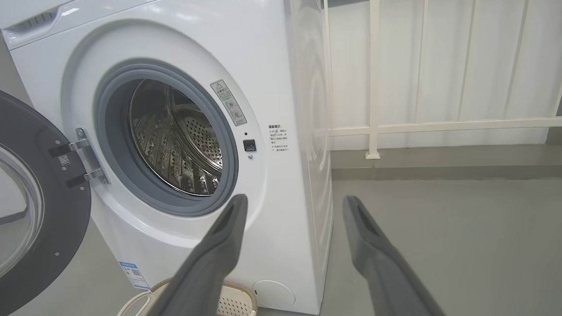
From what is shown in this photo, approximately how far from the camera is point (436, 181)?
1040mm

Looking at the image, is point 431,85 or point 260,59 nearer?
point 260,59

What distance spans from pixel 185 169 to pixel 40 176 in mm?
376

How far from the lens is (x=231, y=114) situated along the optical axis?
1.364ft

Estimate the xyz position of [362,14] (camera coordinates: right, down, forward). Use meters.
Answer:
(0.334, -0.586, 0.976)

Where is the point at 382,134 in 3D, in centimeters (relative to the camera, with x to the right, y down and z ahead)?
(51.0, -11.9, 120.4)

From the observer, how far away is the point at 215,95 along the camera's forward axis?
1.342ft

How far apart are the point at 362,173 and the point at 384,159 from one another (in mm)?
146

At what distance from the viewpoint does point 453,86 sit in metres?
1.00

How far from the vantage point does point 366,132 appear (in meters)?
1.11

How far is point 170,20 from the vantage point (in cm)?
36.2

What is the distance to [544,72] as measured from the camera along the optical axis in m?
0.87

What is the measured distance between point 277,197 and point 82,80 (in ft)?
1.46

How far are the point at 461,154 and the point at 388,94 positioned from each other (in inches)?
17.31

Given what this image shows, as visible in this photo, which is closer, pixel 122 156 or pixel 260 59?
pixel 260 59

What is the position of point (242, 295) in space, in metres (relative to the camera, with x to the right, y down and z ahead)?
(-0.084, 0.302, 0.523)

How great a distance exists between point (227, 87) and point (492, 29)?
1.09 m

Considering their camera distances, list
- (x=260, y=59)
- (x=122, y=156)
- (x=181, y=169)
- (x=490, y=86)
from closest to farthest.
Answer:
(x=260, y=59)
(x=122, y=156)
(x=181, y=169)
(x=490, y=86)

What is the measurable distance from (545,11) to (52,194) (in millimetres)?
1568

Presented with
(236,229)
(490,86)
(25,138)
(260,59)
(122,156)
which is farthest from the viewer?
(490,86)

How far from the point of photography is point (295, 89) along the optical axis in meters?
0.36

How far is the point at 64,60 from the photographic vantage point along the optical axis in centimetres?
44.4
